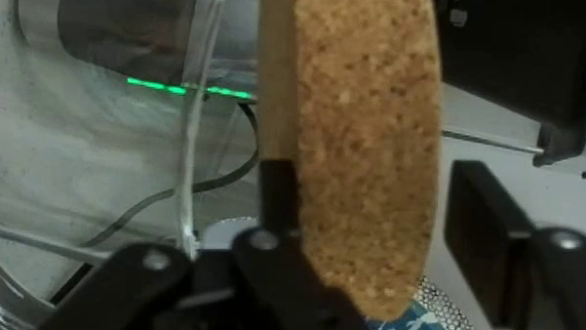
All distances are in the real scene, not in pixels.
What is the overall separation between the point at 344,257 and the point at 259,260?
0.04 meters

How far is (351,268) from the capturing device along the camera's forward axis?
0.16m

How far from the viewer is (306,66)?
14.8 cm

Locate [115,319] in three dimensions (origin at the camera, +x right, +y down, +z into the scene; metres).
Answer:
(-0.025, 0.022, 0.102)

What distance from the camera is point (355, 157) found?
0.15 m

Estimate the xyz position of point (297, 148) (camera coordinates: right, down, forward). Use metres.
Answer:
(0.001, -0.004, 0.153)

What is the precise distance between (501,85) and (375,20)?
0.24 m

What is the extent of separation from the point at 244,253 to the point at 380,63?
52 millimetres

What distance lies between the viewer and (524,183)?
2.631 feet

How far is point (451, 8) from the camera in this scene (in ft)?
1.22

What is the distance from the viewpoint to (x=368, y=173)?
153 mm

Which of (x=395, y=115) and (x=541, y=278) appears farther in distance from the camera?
(x=395, y=115)

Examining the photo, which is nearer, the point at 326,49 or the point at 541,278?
the point at 541,278

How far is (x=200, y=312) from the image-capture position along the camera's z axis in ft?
0.39

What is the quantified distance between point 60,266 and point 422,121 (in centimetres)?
40.7

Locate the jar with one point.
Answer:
(0, 53)

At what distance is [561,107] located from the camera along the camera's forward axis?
0.35 meters
